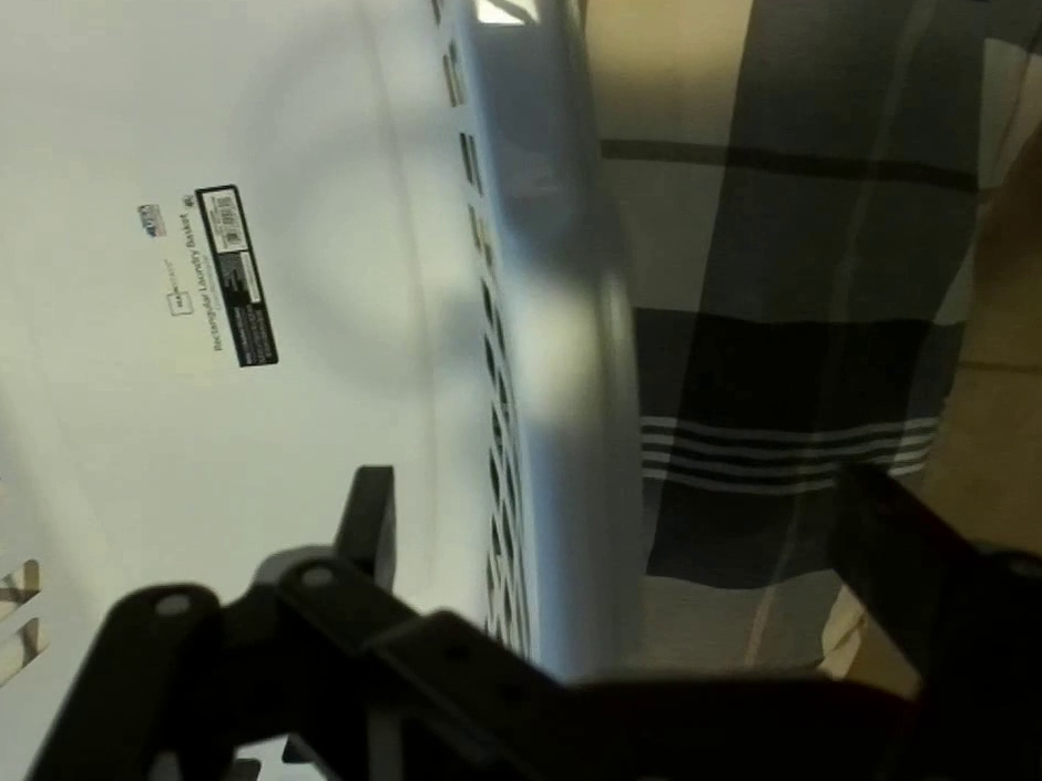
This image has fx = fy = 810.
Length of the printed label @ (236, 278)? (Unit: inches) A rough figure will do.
3 inches
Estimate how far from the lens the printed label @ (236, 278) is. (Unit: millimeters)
440 millimeters
